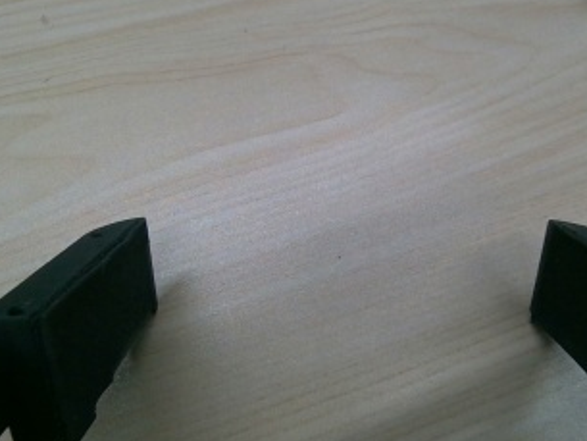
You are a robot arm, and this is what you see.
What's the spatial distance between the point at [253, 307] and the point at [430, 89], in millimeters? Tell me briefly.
The distance of the point at [253, 307] from the point at [430, 89] is about 87 millimeters.
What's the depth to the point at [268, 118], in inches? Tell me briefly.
In camera coordinates, the point at [268, 118] has a depth of 5.1 inches.
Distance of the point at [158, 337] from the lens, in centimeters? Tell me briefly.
From where the picture was taken, the point at [158, 337] is about 10.2 centimeters away.
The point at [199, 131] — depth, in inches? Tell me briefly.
Measured from the camera, the point at [199, 131] is 5.0 inches away.
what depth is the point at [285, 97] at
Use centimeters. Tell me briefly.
From the viewpoint of this photo, the point at [285, 97] is 13.2 centimeters away.
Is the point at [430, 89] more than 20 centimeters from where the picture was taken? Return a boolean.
False
